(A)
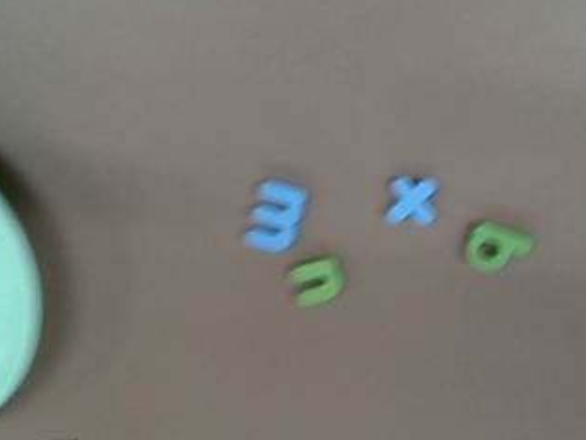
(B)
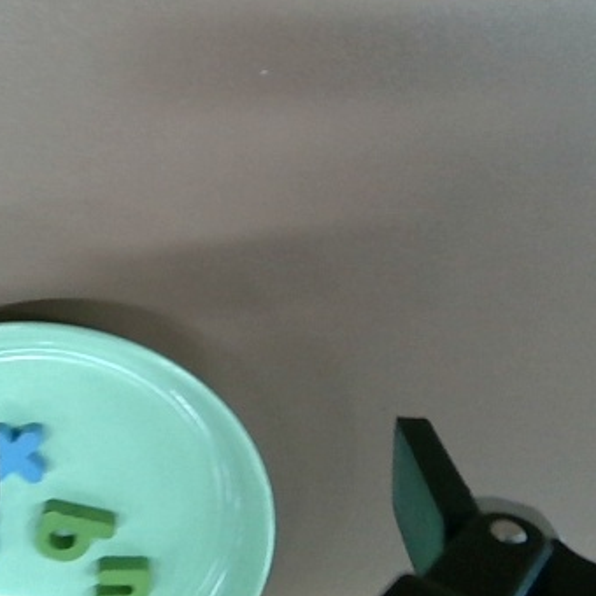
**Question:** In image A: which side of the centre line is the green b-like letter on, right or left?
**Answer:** right

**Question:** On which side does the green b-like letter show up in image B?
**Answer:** left

